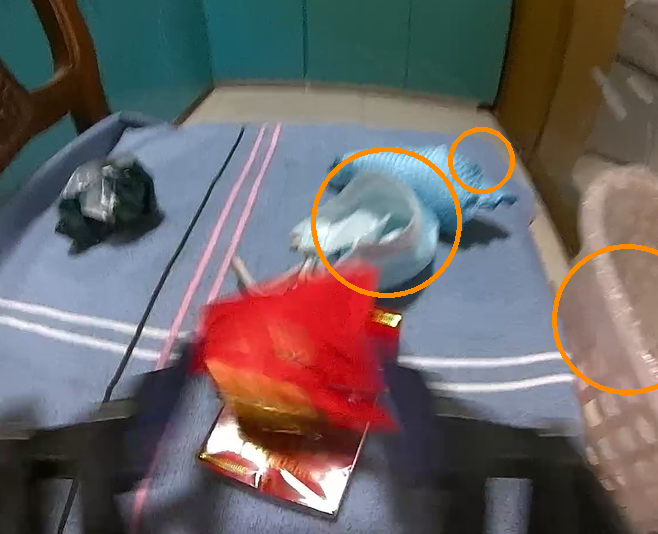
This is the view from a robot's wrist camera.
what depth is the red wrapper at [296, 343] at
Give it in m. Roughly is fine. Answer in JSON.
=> {"result_m": 0.10}
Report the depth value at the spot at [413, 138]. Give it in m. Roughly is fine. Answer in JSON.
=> {"result_m": 0.30}
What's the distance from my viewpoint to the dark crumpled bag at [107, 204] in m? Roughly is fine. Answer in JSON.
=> {"result_m": 0.20}
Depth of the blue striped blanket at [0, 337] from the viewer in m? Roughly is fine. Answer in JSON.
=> {"result_m": 0.15}
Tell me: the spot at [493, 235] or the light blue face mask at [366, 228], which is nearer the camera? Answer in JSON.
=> {"result": "light blue face mask at [366, 228]"}
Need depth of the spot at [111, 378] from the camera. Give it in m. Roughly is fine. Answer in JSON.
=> {"result_m": 0.15}
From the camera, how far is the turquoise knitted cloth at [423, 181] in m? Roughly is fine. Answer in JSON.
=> {"result_m": 0.19}
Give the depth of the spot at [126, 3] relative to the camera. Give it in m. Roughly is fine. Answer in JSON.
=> {"result_m": 0.67}
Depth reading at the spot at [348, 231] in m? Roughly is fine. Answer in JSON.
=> {"result_m": 0.17}
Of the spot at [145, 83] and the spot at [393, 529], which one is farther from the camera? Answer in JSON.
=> {"result": "spot at [145, 83]"}
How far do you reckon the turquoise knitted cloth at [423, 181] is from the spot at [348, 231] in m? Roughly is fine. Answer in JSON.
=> {"result_m": 0.06}
